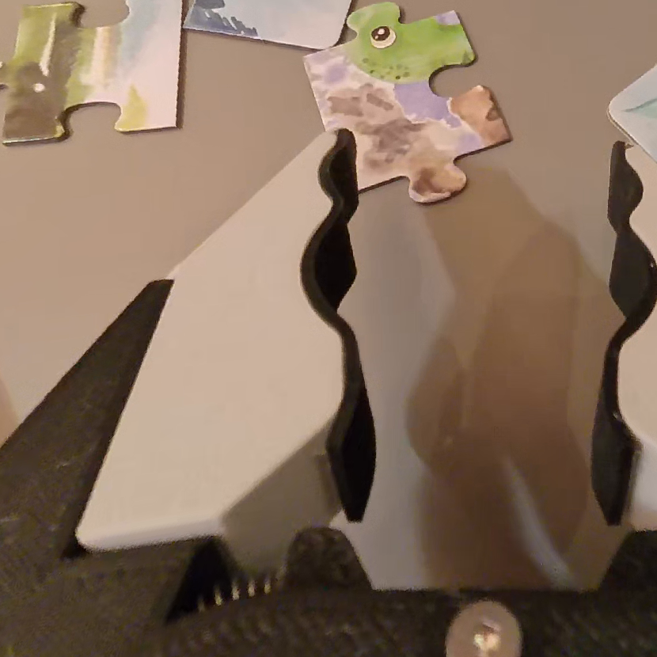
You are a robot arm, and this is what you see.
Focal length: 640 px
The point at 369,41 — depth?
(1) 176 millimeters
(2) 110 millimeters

1

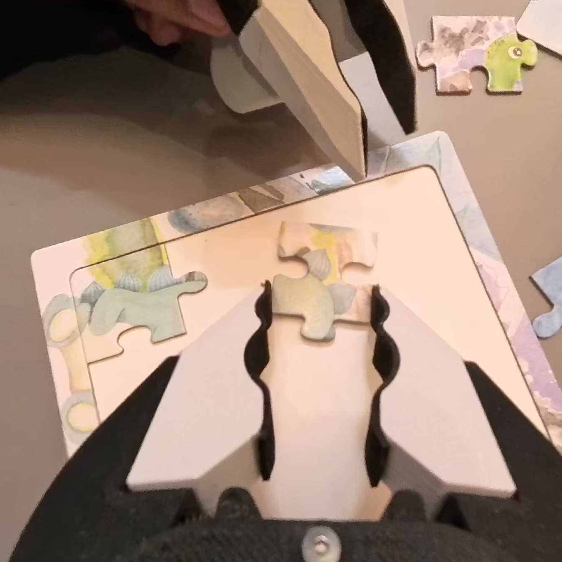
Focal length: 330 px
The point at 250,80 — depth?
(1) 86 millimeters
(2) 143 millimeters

2

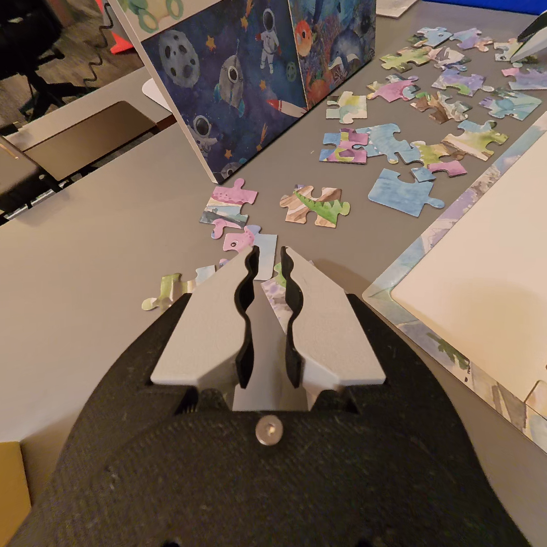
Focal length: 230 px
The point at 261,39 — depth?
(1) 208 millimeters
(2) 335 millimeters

1

